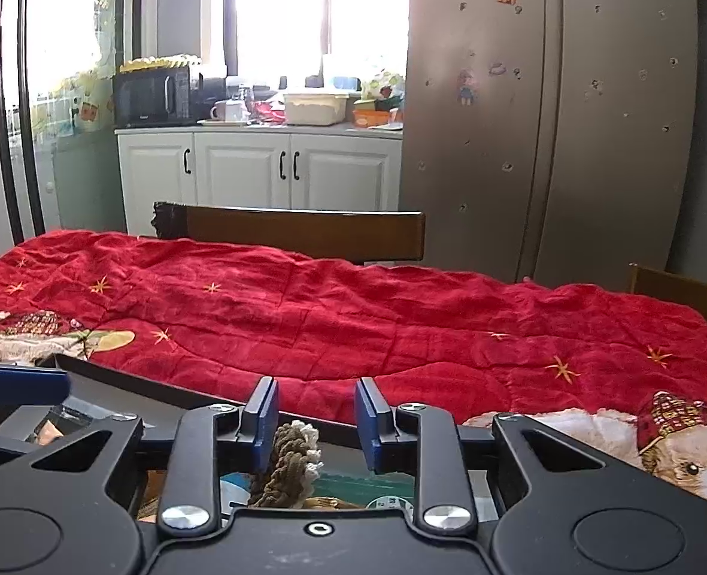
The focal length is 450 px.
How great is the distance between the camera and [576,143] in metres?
1.12

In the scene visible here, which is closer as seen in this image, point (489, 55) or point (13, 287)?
point (13, 287)

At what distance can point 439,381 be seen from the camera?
33.5 cm

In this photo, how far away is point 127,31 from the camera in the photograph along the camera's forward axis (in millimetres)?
1844

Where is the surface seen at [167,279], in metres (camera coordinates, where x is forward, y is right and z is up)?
(0.461, -0.203, 0.009)

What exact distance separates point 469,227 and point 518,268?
0.20 m

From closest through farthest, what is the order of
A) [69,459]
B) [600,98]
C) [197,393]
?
[69,459] → [197,393] → [600,98]

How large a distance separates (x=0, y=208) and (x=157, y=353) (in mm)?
2502

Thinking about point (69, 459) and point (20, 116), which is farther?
point (20, 116)

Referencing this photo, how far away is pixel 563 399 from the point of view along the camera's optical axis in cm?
31.3

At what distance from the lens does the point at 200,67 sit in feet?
5.66

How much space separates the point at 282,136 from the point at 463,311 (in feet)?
4.74

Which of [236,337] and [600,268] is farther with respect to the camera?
[600,268]

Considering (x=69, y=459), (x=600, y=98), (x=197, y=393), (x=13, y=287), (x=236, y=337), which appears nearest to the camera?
(x=69, y=459)

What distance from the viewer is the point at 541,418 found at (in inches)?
11.62

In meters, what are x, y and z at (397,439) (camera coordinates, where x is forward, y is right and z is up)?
(0.099, 0.011, -0.035)

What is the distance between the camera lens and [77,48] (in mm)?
1589

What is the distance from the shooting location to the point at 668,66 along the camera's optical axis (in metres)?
0.95

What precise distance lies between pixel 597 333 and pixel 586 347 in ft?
0.13

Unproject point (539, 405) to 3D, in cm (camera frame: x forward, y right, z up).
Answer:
(30.9, 14.2, -8.9)

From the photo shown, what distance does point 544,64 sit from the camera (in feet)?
3.47

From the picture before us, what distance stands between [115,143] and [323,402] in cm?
221.1

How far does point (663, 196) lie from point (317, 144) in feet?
4.14
